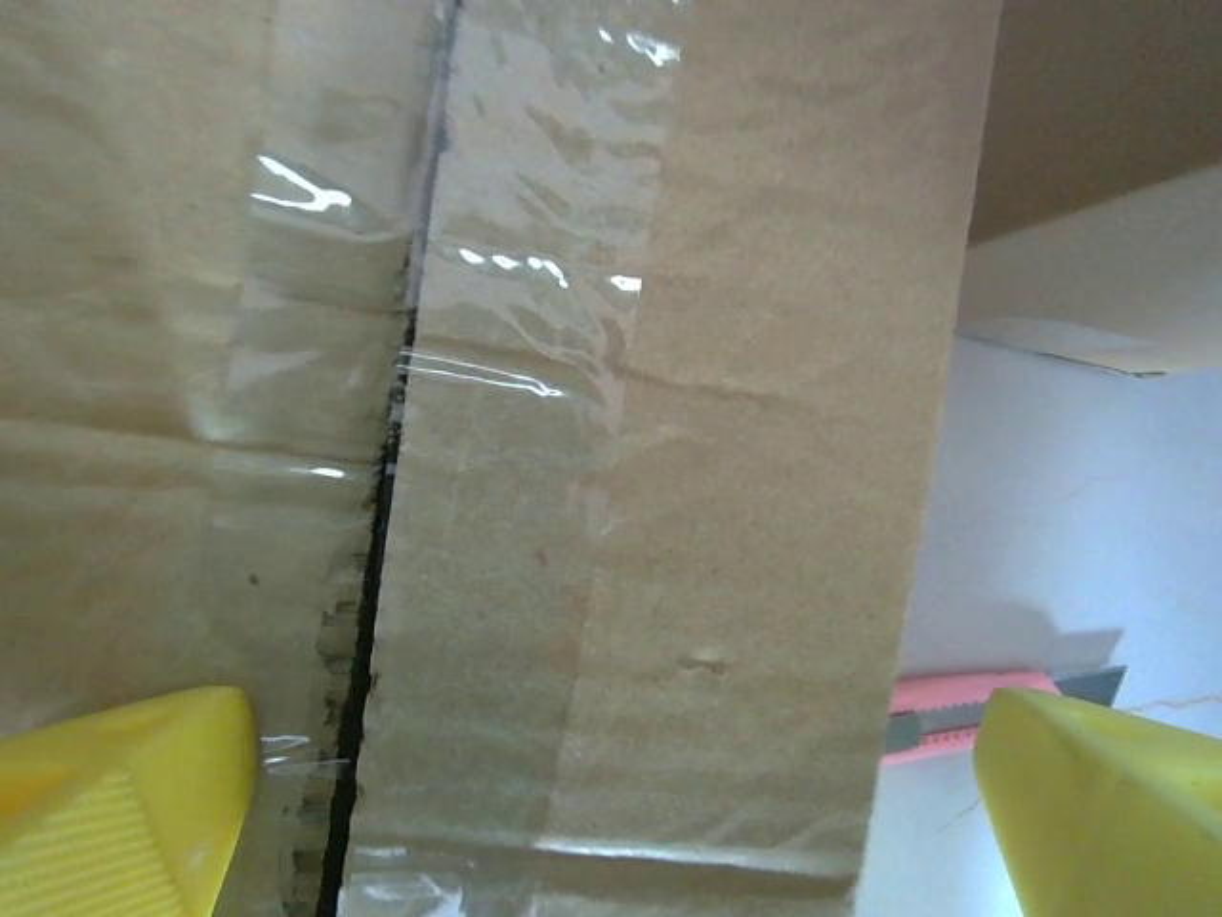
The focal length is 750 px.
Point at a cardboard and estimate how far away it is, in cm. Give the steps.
Position in the image: (701, 205)
Edges: (405, 423), (923, 493)
Apparent size = sqrt((923 - 405)**2 + (493 - 423)**2) = 523 px
Real size ~ 6.6 cm
Distance = focal length * real size / apparent size = 750 * 6.6 / 523 = 9.5 cm
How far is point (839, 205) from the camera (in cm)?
9.4
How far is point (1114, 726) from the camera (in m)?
0.081
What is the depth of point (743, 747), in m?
0.097
